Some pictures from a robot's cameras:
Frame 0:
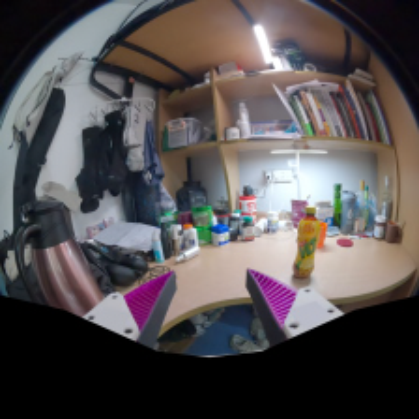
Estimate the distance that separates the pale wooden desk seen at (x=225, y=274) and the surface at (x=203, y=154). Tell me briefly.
Roughly 847 millimeters.

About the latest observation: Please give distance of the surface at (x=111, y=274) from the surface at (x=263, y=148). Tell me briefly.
Just about 967 millimeters.

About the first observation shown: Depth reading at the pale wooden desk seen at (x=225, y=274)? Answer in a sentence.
It's 486 millimeters away.

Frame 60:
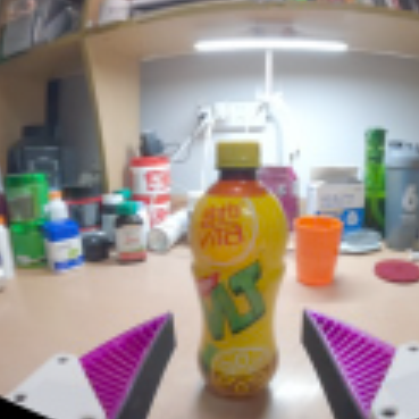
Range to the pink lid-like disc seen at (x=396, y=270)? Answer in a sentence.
It's roughly 422 millimeters from the lens.

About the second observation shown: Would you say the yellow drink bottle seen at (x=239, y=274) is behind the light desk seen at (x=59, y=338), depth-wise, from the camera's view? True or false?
False

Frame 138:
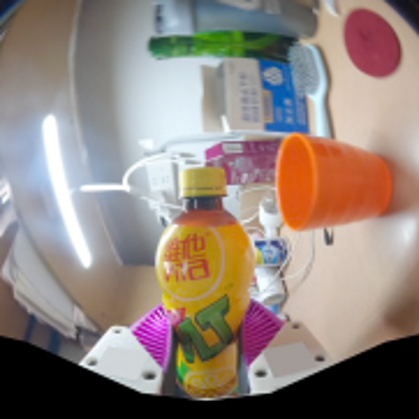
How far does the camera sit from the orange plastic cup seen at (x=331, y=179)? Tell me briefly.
Maybe 108 millimeters.

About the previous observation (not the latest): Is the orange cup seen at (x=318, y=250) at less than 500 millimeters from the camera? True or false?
True

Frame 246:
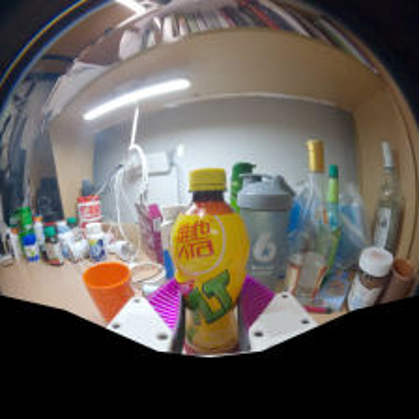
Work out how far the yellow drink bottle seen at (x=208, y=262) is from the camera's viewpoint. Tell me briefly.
About 88 millimeters from the camera.

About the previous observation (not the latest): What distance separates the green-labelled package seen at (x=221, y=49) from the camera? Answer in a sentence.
It's roughly 255 millimeters from the lens.

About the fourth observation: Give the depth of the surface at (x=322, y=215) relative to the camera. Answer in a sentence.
The camera is 204 millimeters from the surface at (x=322, y=215).

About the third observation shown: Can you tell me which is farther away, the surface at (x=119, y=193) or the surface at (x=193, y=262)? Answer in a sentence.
The surface at (x=119, y=193) is the more distant one.

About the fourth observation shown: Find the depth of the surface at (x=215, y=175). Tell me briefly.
98 millimeters, roughly.

